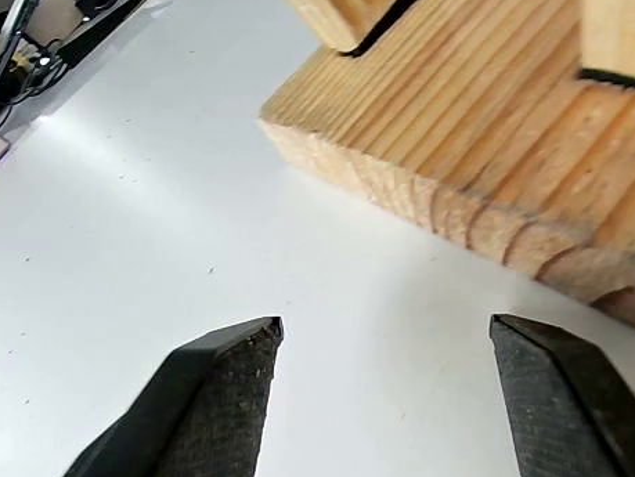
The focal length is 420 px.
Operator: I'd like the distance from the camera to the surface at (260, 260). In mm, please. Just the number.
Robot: 164
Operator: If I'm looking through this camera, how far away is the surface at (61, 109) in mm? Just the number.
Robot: 512
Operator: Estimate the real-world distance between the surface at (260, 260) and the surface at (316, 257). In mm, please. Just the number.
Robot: 26
